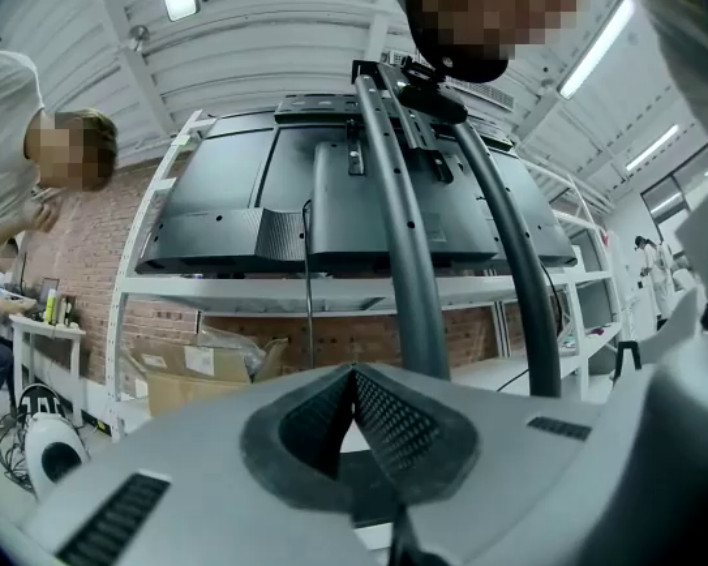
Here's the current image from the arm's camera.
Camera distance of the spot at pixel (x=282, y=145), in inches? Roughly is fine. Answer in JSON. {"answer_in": 16}
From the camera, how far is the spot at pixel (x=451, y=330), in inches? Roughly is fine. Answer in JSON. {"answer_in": 50}
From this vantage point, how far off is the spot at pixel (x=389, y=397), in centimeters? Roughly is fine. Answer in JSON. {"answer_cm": 8}
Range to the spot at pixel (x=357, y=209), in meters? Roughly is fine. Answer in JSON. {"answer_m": 0.32}
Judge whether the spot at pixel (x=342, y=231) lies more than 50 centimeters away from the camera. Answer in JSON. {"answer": false}
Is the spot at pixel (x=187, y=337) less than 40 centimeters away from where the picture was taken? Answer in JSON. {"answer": false}
